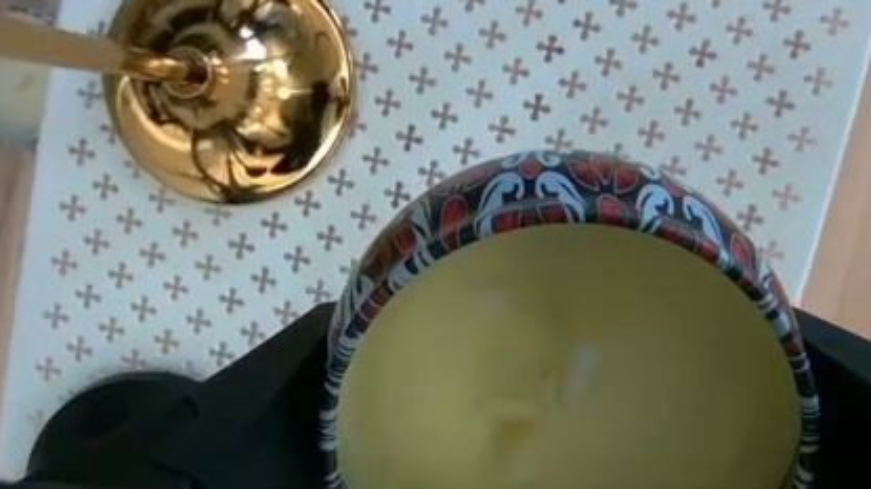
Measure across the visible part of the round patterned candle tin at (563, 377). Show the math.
True size ≈ 5.6 cm
Edge pixels: (330, 377), (811, 377)
Size in pixels = 811 − 330 = 481 px
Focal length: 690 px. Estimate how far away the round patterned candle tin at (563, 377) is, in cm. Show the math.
Depth = focal length × true size / size in pixels = 690 × 5.6 / 481 = 8.0 cm
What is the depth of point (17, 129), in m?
0.292
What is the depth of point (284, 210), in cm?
18.7
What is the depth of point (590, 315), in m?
0.084
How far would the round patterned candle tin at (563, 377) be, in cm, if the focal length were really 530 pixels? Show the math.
Depth = focal length × true size / size in pixels = 530 × 5.6 / 481 = 6.2 cm
